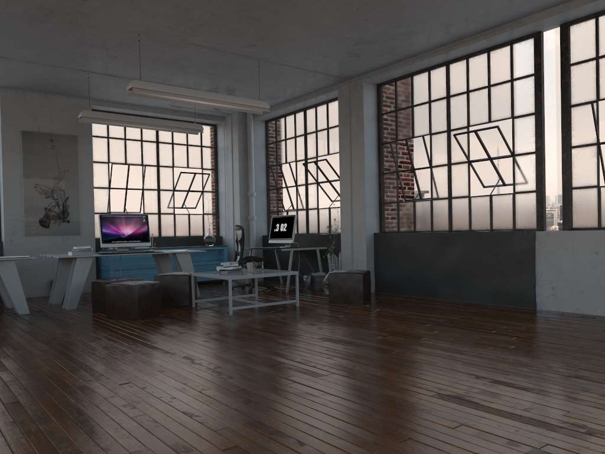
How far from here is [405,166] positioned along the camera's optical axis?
7.60m

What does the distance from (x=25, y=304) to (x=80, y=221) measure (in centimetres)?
257

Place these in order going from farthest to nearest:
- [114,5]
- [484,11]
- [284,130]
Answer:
[284,130]
[484,11]
[114,5]

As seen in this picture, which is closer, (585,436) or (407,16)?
(585,436)

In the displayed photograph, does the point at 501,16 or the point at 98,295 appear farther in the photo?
the point at 98,295

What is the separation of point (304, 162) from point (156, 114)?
2.87 m

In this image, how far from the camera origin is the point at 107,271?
876 cm

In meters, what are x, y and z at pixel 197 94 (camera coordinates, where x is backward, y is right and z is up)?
(-6.36, -1.28, 1.79)

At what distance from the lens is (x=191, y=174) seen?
10.0 meters

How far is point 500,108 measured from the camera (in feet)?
21.1

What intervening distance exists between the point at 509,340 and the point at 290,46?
4.36m

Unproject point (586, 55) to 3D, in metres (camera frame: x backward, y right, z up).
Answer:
(-5.61, 3.05, 1.99)

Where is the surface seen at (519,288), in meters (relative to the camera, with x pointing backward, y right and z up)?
(-6.10, 2.52, -0.55)

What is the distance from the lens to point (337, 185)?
8.93 m

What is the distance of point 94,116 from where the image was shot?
735cm

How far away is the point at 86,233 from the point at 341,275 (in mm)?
4636

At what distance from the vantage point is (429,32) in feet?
20.3

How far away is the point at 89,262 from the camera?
6.93m

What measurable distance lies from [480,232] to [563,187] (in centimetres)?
109

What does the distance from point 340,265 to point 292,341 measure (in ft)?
13.0

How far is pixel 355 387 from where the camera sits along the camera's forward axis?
3114mm

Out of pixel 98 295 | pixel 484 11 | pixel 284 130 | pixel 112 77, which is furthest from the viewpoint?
pixel 284 130

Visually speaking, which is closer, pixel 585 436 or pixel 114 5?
pixel 585 436
